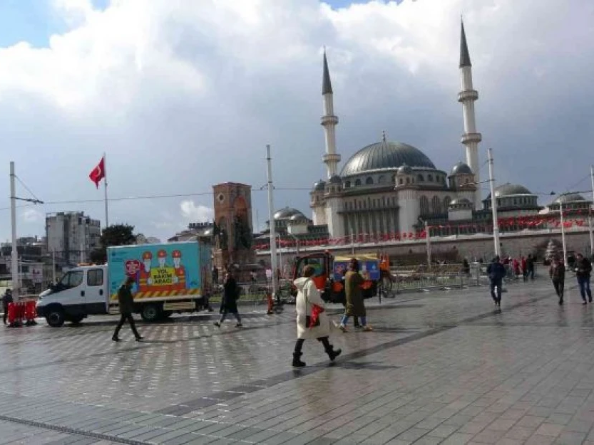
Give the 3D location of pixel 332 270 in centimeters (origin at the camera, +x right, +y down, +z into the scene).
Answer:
(153, 209, 2617)

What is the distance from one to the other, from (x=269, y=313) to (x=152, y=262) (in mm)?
4713

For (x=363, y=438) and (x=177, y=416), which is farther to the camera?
(x=177, y=416)

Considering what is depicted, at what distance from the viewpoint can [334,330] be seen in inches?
570

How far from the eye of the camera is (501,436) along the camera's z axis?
543cm

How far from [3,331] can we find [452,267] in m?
35.5

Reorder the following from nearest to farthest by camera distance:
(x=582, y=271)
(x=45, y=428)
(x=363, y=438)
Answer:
(x=363, y=438) < (x=45, y=428) < (x=582, y=271)

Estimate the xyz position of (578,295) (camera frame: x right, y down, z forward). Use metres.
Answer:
(10.20, 2.66, 21.99)

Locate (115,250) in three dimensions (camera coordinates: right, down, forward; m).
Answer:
(-6.68, 1.06, 22.46)

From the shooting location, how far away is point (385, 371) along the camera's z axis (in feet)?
29.2

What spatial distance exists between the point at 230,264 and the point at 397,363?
1668 inches

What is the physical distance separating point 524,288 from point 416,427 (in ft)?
85.6

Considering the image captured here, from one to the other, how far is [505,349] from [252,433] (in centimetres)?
588

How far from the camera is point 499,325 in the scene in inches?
552

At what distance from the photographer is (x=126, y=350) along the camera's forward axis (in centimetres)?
1348

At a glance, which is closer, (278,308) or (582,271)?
(582,271)

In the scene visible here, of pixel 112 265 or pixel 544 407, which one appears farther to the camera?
pixel 112 265

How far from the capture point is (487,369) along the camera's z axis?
8598 millimetres

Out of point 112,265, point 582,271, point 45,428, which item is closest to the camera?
point 45,428

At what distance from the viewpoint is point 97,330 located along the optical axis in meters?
19.8

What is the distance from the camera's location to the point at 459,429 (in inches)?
225

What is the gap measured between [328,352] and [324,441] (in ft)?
14.2

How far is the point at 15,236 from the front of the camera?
2660 centimetres
